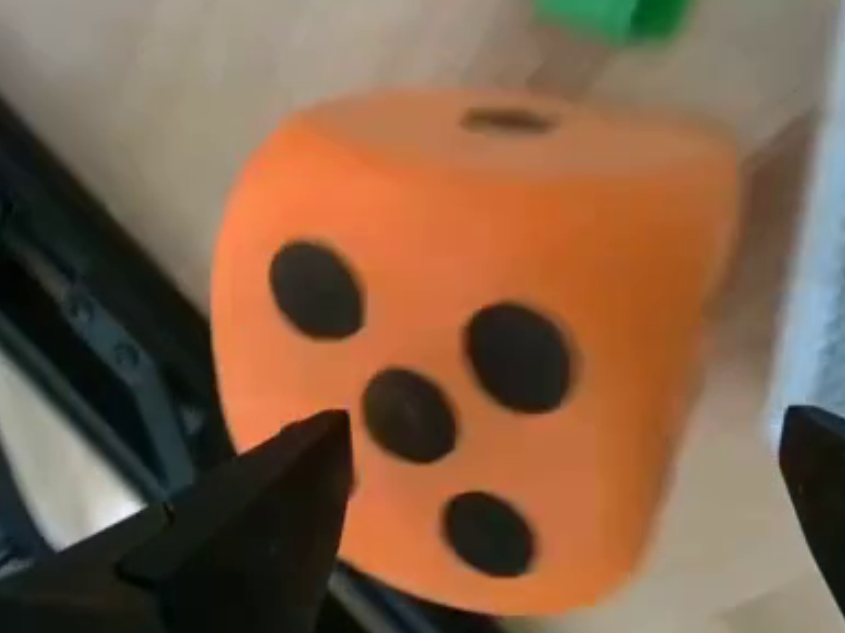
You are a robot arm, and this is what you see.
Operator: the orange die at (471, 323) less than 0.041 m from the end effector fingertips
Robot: yes
